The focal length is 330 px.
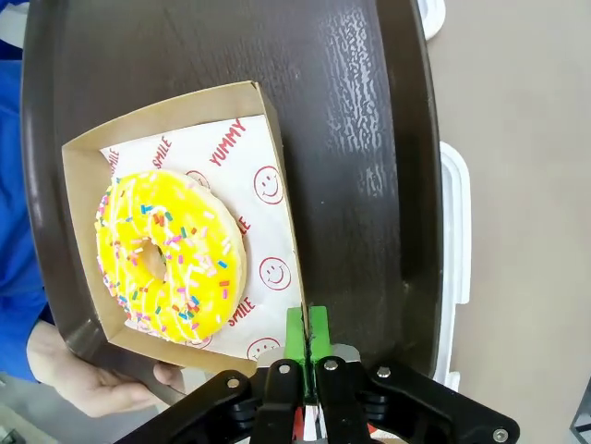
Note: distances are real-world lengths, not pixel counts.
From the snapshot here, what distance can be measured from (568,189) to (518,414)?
337 millimetres

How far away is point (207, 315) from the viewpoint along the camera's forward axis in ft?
0.488

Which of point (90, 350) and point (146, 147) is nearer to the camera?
point (146, 147)

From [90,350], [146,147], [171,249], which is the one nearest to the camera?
[171,249]

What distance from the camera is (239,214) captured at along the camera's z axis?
0.157m

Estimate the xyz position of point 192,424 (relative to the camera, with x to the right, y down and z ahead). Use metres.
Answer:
(-0.029, 0.055, 0.080)

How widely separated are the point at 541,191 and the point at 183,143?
0.377 m

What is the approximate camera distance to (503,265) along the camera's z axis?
341 mm

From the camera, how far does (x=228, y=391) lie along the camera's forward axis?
0.093 metres

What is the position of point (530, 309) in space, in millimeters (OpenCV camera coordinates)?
(299, 105, 341)

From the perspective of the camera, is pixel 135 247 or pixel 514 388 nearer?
pixel 135 247

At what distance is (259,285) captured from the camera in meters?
0.162

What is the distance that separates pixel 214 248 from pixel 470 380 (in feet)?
1.350

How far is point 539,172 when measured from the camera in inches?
12.23

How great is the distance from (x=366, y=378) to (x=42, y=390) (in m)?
3.414

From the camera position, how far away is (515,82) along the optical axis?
0.298 meters

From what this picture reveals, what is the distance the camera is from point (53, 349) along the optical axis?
0.734 feet
